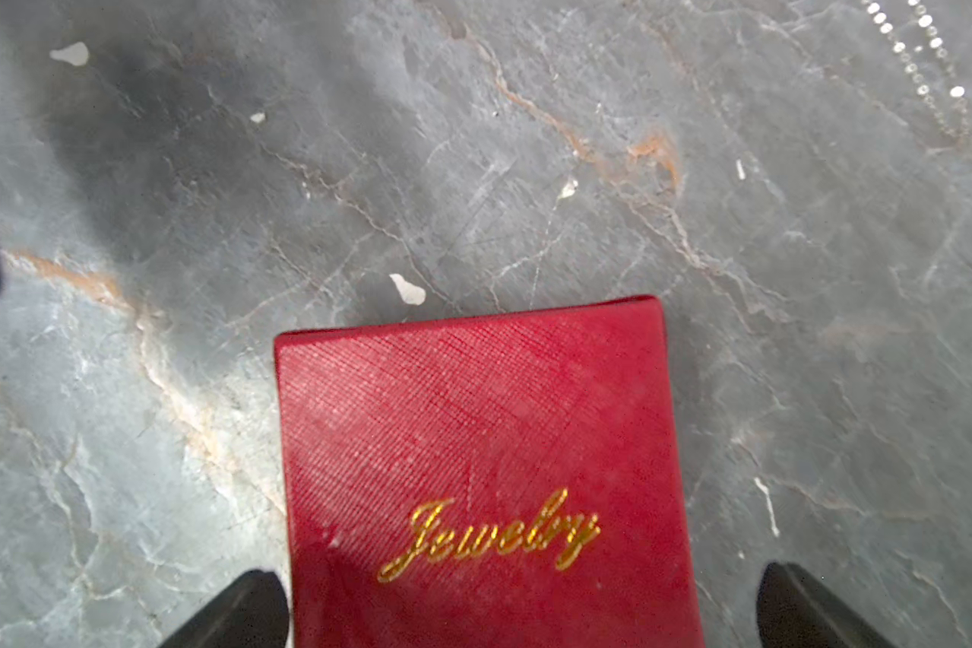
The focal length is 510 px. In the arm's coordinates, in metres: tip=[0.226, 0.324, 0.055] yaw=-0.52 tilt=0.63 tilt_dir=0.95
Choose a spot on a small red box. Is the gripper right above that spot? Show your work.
Small red box: at (492, 525)
Where the gripper would land: (521, 575)
Error right in the image ≈ -0.006 m
Error up in the image ≈ 0.009 m
Image right, in the arm's axes = (cos(yaw), sin(yaw)) = (cos(-0.52), sin(-0.52)) = (0.868, -0.497)
Image up, in the arm's axes = (-sin(yaw), cos(yaw)) = (0.497, 0.868)
Move = error right * image right + error up * image up = -0.006 * (0.868, -0.497) + 0.009 * (0.497, 0.868) = (-0.001, 0.011) m
Goal = tip + move = (0.226, 0.324) + (-0.001, 0.011) = (0.225, 0.335) m
Distance to move = sqrt((-0.001)^2 + 0.011^2) = 0.011 m
Lined up (within 0.02 m)? 0.011 < 0.02, so yes
